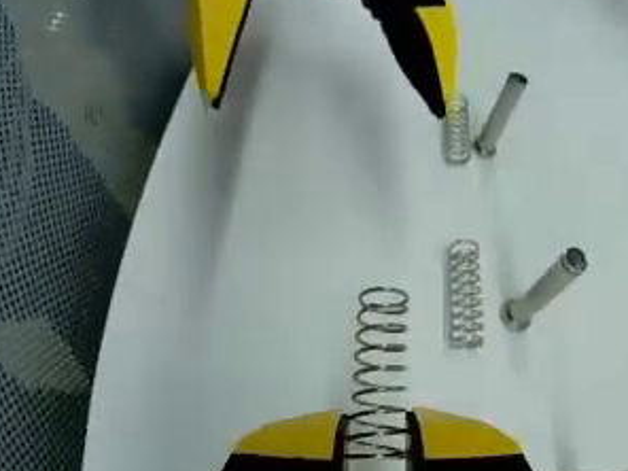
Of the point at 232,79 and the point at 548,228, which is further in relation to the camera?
the point at 232,79

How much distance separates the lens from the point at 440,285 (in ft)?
0.684

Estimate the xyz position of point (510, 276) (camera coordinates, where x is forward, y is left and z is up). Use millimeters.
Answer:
(213, -99, -22)

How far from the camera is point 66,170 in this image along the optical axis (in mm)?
219

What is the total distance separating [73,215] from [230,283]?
101 mm

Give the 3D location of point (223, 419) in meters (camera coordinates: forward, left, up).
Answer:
(0.169, 0.038, -0.074)

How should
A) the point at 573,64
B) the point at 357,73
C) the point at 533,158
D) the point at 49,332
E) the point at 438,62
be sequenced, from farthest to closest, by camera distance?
1. the point at 573,64
2. the point at 357,73
3. the point at 533,158
4. the point at 49,332
5. the point at 438,62

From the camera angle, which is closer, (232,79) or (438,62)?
(438,62)

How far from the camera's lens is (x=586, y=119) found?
29.2 centimetres

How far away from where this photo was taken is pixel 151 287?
0.198 meters

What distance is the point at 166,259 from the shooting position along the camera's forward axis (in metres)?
0.206

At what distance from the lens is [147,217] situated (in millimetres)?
219

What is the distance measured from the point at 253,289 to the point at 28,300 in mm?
114

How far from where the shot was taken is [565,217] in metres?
0.237

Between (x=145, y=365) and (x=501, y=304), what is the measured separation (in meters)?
0.167

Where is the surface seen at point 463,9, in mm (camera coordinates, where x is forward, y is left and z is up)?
(363, -135, 210)

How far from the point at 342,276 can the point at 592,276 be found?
0.142 metres

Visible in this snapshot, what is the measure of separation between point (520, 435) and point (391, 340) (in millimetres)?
74

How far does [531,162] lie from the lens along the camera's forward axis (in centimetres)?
25.9

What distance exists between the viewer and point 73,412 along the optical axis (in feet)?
0.639

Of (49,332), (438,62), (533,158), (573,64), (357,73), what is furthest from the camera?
(573,64)

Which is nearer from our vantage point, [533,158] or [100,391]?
[100,391]

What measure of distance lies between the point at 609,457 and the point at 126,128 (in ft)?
1.059
